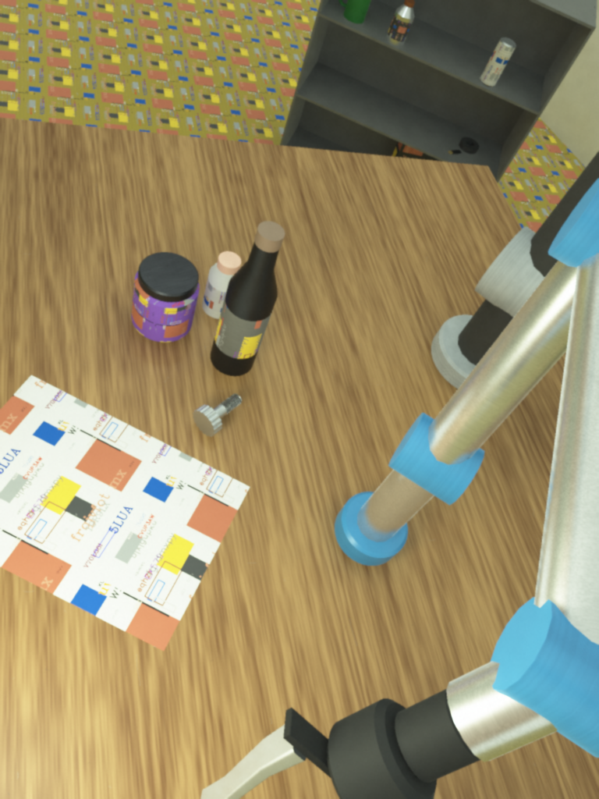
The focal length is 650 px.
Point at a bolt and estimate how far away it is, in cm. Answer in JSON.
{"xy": [213, 417], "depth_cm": 78.0}
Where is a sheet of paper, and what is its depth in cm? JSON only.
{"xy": [106, 512], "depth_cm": 71.8}
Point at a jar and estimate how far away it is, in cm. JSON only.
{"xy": [164, 296], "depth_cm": 79.0}
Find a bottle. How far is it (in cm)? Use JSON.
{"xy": [219, 282], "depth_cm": 85.8}
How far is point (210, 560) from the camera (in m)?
0.720
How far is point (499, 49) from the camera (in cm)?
198.6
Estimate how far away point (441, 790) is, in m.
0.655
